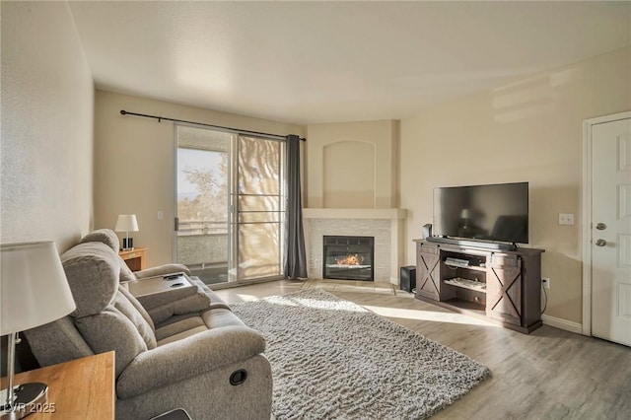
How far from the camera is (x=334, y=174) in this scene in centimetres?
524

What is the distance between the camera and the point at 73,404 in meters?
0.88

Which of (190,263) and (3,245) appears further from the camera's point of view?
(190,263)

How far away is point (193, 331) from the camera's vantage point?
6.23ft

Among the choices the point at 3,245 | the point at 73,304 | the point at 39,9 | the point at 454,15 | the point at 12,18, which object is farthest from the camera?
the point at 454,15

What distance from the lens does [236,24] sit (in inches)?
91.5

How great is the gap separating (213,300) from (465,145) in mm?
3631

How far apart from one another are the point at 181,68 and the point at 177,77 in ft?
0.85

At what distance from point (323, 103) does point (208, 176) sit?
2.08 meters

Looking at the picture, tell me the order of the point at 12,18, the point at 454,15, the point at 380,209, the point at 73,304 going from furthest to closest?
the point at 380,209 > the point at 454,15 > the point at 12,18 > the point at 73,304

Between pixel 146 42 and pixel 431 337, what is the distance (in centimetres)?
380

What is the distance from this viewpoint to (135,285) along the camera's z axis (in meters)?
2.38

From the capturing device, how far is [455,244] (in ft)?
11.8

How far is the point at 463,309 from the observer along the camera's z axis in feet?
11.4

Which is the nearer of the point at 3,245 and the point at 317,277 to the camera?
the point at 3,245

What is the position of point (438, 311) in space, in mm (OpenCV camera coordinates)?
(1514, 1246, 3598)

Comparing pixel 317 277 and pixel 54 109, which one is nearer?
pixel 54 109

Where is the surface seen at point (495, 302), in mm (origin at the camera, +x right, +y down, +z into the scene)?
(1959, 1003, 3176)

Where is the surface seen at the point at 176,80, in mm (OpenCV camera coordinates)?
(-1602, -1500, 3375)

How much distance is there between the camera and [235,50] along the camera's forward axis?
2719 mm

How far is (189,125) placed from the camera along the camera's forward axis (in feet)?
14.0

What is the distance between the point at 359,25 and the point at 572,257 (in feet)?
10.2

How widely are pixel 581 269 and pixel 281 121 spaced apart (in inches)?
176
